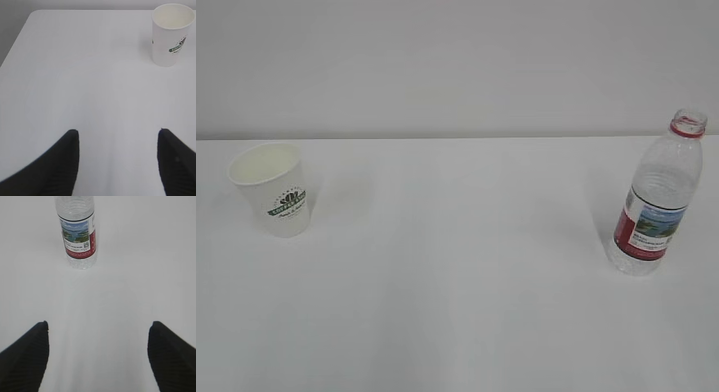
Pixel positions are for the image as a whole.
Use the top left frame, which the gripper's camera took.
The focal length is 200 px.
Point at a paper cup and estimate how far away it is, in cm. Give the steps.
Pixel: (172, 34)
Edges: (152, 35), (187, 35)
Size in pixels = 187 - 152 = 35 px
True size ~ 6.9 cm
Distance from the camera = focal length * true size / size in pixels = 200 * 6.9 / 35 = 39.4 cm
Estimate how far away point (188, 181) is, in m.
0.073
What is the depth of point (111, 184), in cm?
32.1
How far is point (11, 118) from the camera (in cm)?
40.6
